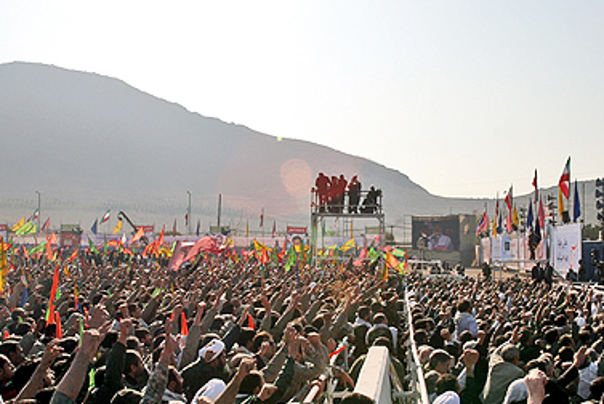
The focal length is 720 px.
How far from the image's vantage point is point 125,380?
6.33m

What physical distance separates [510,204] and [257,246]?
13.0 metres

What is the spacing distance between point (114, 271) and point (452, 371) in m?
17.5

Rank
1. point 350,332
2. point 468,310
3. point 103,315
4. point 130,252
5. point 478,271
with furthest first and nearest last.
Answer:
point 478,271 → point 130,252 → point 468,310 → point 350,332 → point 103,315

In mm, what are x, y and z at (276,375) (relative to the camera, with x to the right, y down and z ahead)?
(-214, 1453, 5911)

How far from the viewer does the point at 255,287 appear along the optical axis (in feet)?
52.6

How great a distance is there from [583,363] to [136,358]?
469cm

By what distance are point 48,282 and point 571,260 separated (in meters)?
19.6

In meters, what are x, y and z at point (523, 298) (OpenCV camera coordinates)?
(5.22, 2.28, 16.55)

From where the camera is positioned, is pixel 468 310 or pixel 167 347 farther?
pixel 468 310

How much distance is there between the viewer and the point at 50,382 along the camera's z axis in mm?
5251

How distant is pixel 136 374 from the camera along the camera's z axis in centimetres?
613

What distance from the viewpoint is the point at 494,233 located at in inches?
1822

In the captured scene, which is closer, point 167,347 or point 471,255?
point 167,347

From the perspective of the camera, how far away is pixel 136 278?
2038 centimetres

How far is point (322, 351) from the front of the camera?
6.69 m

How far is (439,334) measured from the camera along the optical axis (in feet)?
34.8

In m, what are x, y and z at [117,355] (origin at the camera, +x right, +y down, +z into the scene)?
(-1.53, 1.28, 5.97)

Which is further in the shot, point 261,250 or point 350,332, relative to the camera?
point 261,250

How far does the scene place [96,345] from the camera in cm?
437

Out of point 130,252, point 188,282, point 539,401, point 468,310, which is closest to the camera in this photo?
point 539,401

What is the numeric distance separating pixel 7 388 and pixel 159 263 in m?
27.0

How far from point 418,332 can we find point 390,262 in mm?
18644
